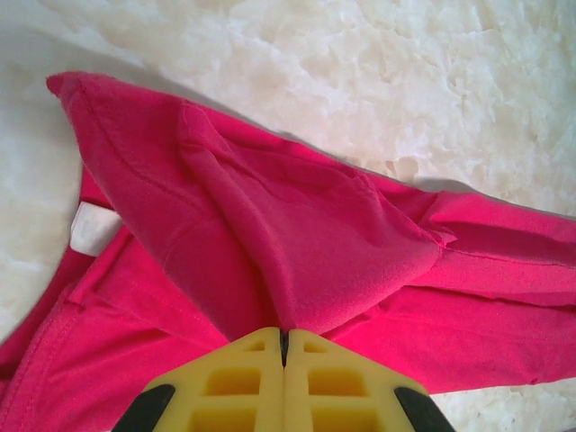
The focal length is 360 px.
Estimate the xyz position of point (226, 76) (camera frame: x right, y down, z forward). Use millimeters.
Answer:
(-35, -90, 224)

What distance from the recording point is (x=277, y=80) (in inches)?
9.50

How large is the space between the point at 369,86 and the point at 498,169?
189 mm

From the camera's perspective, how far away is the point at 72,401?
18.1 cm

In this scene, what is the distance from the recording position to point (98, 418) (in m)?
0.188

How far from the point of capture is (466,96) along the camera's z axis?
1.118 ft

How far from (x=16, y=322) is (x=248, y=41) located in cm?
20.9

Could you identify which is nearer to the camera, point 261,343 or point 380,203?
point 261,343

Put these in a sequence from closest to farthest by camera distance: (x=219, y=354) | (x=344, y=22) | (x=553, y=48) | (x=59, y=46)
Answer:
(x=219, y=354) → (x=59, y=46) → (x=344, y=22) → (x=553, y=48)

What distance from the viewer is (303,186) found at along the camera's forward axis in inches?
9.36

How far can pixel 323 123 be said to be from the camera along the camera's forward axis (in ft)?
0.856

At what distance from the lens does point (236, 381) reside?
7.3cm

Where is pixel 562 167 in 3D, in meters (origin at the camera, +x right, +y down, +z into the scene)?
(0.352, -0.064, 0.438)

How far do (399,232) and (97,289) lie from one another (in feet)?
0.657

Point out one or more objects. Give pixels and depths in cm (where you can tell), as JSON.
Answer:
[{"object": "pink t-shirt", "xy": [297, 261]}, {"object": "white tag", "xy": [94, 227], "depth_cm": 18.9}]

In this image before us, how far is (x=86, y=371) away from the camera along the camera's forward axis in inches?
7.20

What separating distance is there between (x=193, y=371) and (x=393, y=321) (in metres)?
0.256

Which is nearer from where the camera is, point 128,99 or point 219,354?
point 219,354
